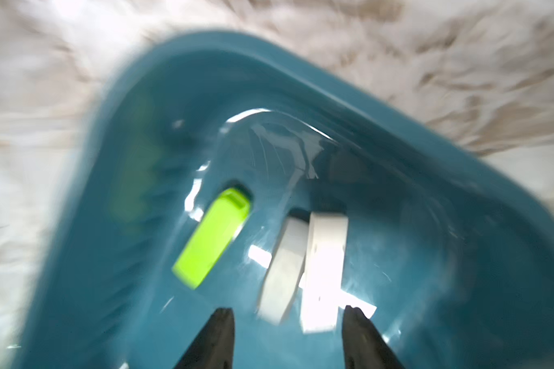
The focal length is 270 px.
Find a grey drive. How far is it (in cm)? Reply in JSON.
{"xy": [282, 266], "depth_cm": 14.4}
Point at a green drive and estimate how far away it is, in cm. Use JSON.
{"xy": [211, 239], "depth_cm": 14.9}
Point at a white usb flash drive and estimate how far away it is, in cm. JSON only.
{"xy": [323, 273], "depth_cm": 13.7}
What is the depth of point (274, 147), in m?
0.142
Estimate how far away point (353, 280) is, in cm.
14.3
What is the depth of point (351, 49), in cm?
13.2
